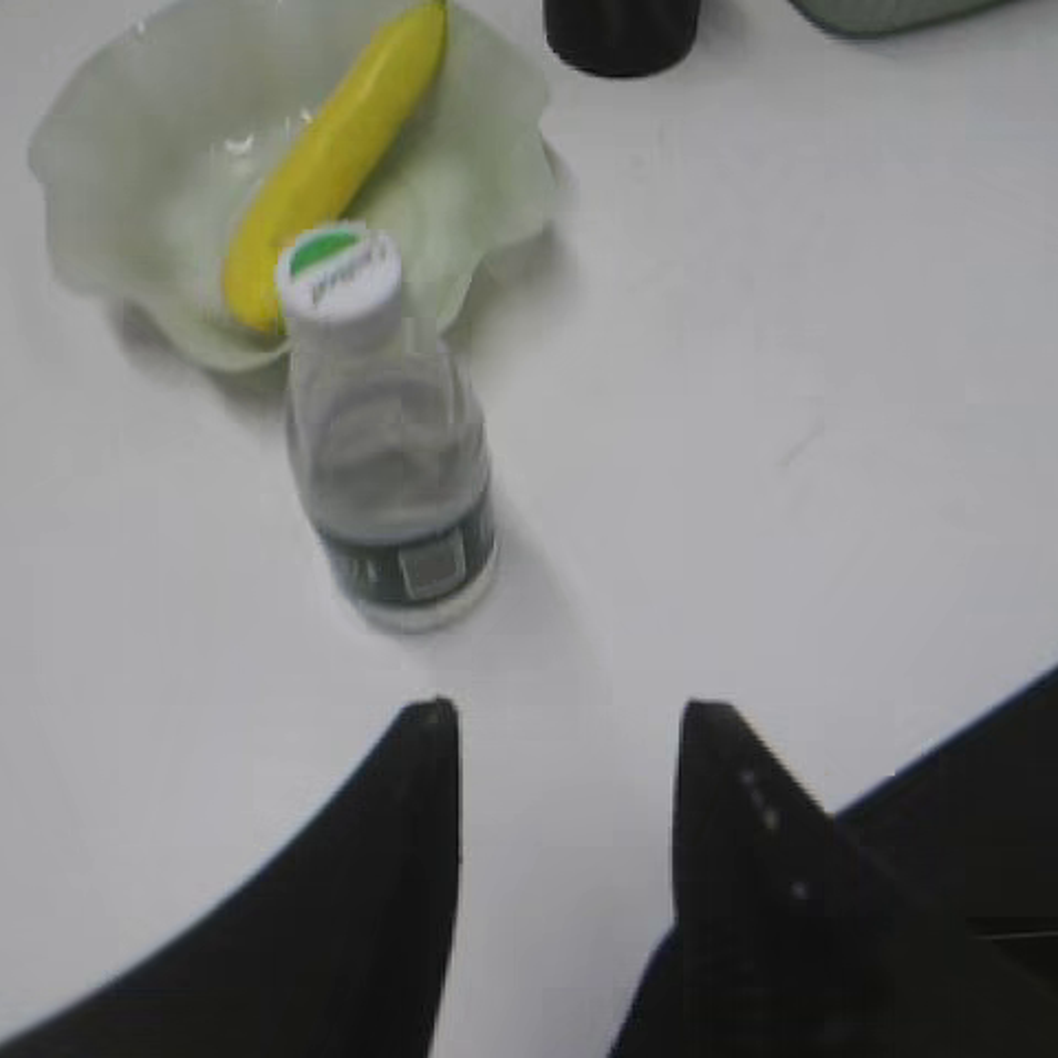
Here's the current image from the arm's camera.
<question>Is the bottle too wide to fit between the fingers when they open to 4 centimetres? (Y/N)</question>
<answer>Y</answer>
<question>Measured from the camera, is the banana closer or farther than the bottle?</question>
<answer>Farther</answer>
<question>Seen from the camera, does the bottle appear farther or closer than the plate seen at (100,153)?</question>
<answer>Closer</answer>
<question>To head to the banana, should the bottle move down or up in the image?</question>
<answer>Up</answer>
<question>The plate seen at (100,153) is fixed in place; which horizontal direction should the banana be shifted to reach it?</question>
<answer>Left</answer>
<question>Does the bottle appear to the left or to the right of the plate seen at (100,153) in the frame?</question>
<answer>Right</answer>
